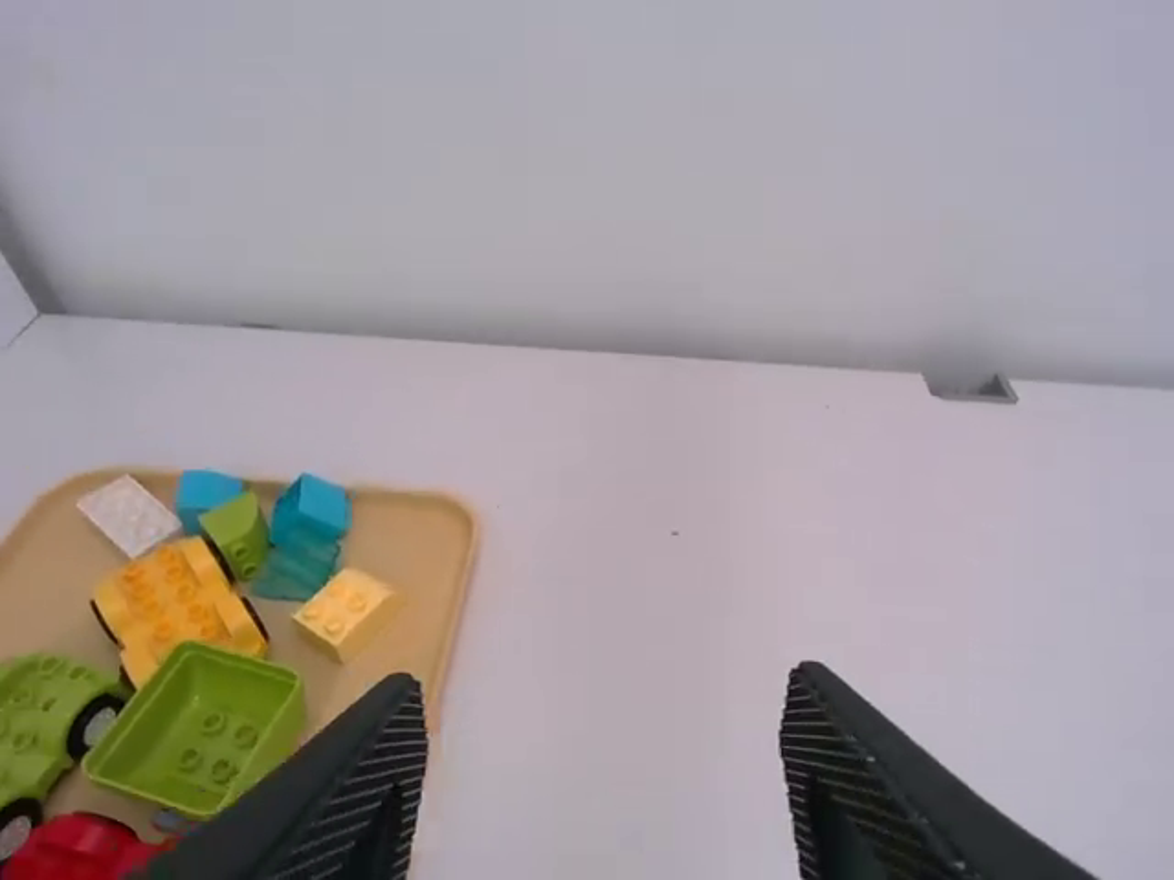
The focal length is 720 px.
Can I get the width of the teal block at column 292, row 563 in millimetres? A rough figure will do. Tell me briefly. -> Best guess: 28 mm.
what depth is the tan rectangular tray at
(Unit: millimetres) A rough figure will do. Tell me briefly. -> I'd say 415 mm.
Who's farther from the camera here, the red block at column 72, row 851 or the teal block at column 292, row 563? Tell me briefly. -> Looks like the teal block.
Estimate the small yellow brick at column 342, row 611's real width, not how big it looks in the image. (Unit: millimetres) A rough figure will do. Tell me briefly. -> About 43 mm across.
